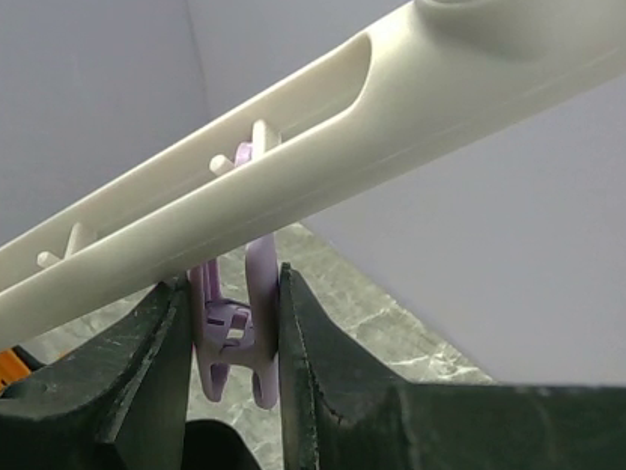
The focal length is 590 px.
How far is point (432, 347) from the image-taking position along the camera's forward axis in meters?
0.61

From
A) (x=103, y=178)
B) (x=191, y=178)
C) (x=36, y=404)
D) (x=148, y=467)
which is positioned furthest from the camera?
(x=103, y=178)

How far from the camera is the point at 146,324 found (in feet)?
0.34

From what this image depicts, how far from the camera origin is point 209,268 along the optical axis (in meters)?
0.14

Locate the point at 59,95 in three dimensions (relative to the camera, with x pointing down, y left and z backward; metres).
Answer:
(-0.162, 0.295, -0.657)

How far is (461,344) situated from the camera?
1.964 ft

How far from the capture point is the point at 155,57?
2.354 ft

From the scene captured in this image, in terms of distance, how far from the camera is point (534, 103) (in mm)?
91

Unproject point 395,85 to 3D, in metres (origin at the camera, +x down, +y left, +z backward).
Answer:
(-0.023, -0.013, -0.093)

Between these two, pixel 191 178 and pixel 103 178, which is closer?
pixel 191 178

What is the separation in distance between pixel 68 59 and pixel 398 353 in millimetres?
483

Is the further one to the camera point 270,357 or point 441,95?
point 270,357

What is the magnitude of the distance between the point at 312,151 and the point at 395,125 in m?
0.01

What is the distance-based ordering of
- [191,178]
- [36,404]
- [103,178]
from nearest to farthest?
[36,404], [191,178], [103,178]

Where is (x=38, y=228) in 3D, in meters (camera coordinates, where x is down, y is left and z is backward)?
(-0.002, 0.066, -0.137)

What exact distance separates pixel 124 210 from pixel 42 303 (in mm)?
28

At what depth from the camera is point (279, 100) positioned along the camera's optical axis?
11.2 cm

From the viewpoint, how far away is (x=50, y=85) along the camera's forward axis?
25.31 inches

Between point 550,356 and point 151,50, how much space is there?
21.59 inches

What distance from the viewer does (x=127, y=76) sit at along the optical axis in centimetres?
70.3

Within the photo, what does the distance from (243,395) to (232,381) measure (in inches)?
0.76

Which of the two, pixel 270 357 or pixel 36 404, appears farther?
pixel 270 357

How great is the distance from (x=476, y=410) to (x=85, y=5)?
0.70m
